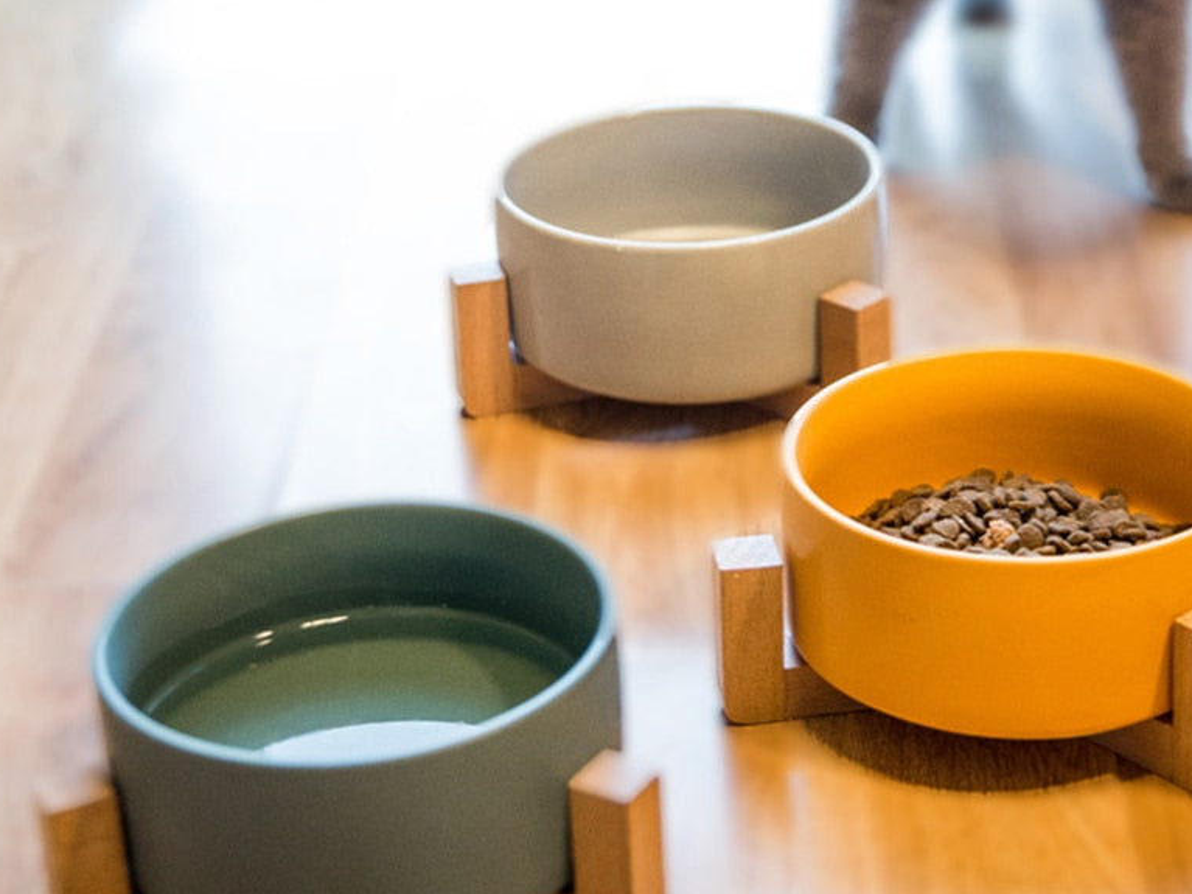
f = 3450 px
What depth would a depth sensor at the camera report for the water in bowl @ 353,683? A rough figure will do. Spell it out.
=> ninety-three centimetres
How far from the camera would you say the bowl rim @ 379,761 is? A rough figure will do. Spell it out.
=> eighty-two centimetres
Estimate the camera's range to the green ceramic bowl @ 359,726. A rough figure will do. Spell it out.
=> ninety-two centimetres
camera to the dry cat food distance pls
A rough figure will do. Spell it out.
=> ninety-seven centimetres
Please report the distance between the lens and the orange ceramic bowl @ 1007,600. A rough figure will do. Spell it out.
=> eighty-nine centimetres
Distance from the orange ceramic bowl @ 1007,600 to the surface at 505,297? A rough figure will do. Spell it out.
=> twenty-nine centimetres
